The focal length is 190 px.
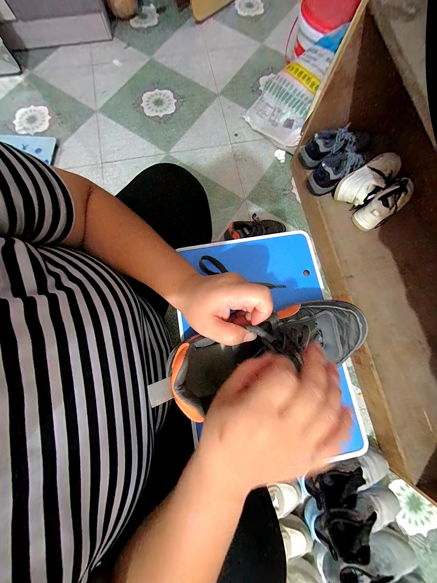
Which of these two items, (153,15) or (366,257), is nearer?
(366,257)

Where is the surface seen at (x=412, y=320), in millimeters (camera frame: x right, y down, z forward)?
(678, 102, 657)

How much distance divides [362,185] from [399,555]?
113.0 cm

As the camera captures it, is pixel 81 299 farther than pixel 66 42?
No

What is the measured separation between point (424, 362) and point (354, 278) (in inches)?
13.61

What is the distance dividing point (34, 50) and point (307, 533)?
2.409 metres

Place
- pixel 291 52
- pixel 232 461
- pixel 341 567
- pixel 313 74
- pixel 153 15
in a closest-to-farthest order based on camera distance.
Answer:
pixel 232 461 < pixel 341 567 < pixel 313 74 < pixel 291 52 < pixel 153 15

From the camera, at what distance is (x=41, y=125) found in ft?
2.993

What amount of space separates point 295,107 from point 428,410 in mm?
1134

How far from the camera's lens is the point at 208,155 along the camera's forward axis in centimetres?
87.8

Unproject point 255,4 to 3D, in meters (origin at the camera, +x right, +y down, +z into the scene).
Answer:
(0.207, -1.623, 1.062)

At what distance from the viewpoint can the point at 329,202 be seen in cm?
72.1

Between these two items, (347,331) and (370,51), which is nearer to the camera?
(347,331)

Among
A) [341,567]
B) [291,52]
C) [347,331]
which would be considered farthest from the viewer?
[291,52]

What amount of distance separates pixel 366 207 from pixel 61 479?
0.926 metres

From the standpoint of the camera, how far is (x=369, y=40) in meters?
0.503

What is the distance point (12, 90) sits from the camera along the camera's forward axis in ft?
3.429

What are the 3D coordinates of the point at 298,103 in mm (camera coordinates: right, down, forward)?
(303, -713, 713)

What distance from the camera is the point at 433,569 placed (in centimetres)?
58.3

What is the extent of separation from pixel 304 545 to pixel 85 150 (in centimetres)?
167.9

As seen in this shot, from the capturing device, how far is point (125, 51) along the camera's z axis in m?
0.956

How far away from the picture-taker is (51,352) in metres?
0.162

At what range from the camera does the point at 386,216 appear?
0.644 m
